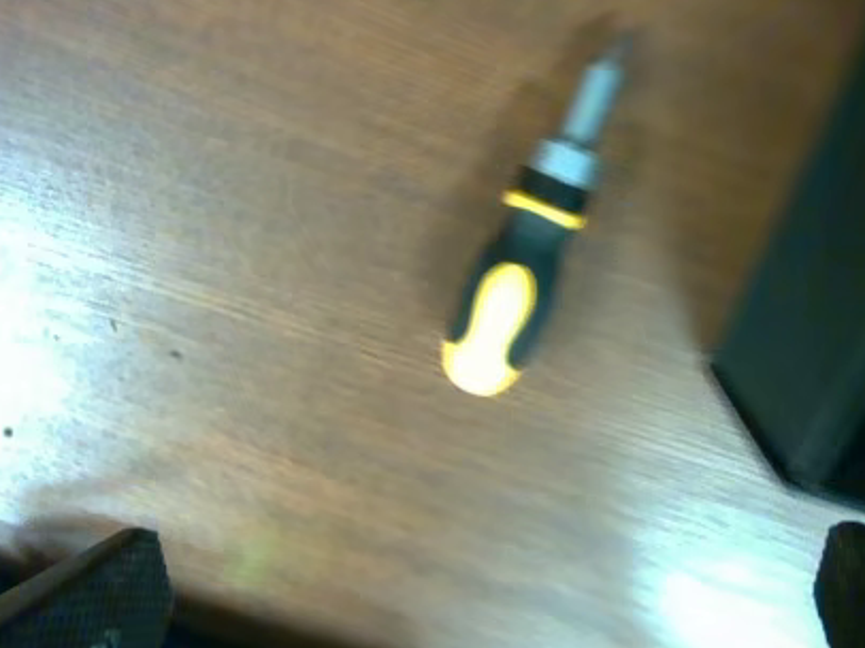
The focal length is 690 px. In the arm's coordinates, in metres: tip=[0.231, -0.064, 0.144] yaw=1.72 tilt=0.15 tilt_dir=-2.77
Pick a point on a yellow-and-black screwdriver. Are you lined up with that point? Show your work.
Yellow-and-black screwdriver: at (514, 290)
Where the gripper would land: (508, 305)
Gap right in the picture ≈ 0.002 m
Gap up in the picture ≈ 0.005 m
Picture right, in the arm's axes = (cos(yaw), sin(yaw)) = (cos(1.72), sin(1.72)) = (-0.149, 0.989)
Picture up, in the arm's axes = (-sin(yaw), cos(yaw)) = (-0.989, -0.149)
Move = gap right × picture right + gap up × picture up = 0.002 × (-0.149, 0.989) + 0.005 × (-0.989, -0.149) = (-0.005, 0.001) m
New position = tip + move = (0.231, -0.064) + (-0.005, 0.001) = (0.226, -0.063) m
Length of the move = √((-0.005)² + 0.001²) = 0.005 m
Lined up (within 0.02 m)? 0.005 < 0.02, so yes
